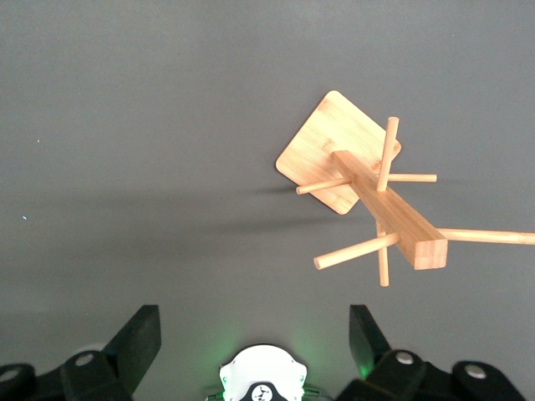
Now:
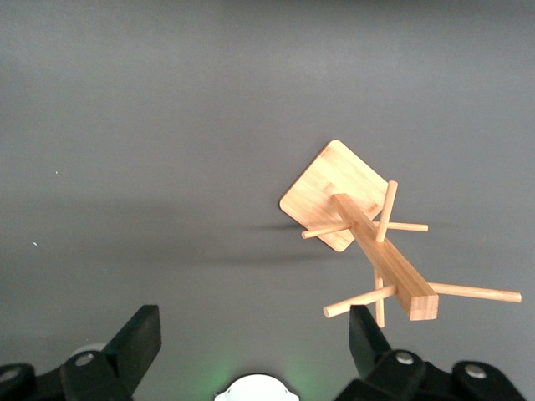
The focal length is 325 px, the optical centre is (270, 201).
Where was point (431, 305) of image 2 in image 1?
[439, 251]
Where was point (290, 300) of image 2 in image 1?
[292, 267]
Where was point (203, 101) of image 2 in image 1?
[187, 54]
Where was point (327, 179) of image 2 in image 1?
[326, 135]
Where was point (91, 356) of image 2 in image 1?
on the gripper
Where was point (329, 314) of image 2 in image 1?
[320, 265]
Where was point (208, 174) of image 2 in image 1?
[198, 135]
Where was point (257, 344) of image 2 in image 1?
[261, 314]
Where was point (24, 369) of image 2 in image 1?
on the gripper
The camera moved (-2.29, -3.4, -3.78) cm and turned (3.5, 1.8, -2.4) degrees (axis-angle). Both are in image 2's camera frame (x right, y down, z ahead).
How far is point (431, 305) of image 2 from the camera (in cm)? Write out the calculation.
Same point in image 1: (439, 251)
Lens distortion: small
Corrected for the turn = (439, 251) rotated by (-3.5, -1.8, 2.4) degrees = (426, 277)
Shift in y = 277 − 305 = -28 px
Pixels from centre = 277 − 201 = 76 px
Depth = (focal length × move down − pixels from centre × move ahead) ÷ shift = (325 × (-3.4) − 76 × (-3.78)) ÷ (-28) = (-1105 − (-287.28)) ÷ (-28) = -817.72 ÷ (-28) = 29.2 cm
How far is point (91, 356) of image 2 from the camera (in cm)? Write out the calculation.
Same point in image 1: it moves with the camera, so can't triangulate
Depth ≈ 10.7 cm
